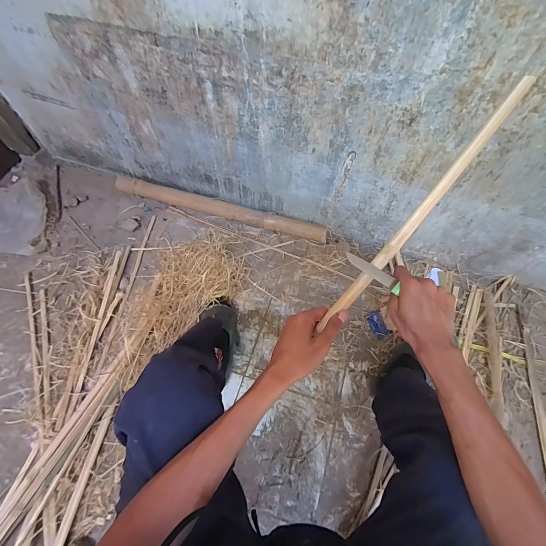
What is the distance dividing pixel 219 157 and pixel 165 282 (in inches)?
18.23

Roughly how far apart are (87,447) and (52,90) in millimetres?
1129

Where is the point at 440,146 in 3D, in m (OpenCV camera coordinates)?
(0.433, -0.326, 0.730)

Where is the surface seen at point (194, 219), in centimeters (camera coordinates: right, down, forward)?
(-31.3, -22.1, 123.0)

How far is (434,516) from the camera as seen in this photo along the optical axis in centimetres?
36.7

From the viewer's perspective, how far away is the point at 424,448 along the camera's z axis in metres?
0.410

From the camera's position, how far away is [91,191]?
52.89 inches

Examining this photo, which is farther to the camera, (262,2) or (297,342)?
(262,2)

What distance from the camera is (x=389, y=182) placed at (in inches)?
34.80

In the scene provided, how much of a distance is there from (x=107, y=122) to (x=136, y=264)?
505mm

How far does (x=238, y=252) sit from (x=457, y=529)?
0.947 metres

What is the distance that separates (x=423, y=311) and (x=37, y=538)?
1067 millimetres

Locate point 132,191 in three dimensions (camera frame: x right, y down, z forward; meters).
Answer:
(-0.567, -0.339, 1.255)

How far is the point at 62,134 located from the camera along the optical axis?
4.159ft

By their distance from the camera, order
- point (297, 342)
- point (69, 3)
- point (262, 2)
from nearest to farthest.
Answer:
point (297, 342), point (262, 2), point (69, 3)

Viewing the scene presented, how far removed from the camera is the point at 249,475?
2.723 feet

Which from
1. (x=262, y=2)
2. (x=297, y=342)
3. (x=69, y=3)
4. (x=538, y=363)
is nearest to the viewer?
(x=297, y=342)

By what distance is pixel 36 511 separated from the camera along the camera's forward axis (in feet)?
2.639

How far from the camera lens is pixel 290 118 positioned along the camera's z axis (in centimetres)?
81.8

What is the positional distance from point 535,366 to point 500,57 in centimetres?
93.6

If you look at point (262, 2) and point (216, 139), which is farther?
point (216, 139)

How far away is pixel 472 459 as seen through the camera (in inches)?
13.48

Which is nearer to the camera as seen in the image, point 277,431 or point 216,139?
point 277,431
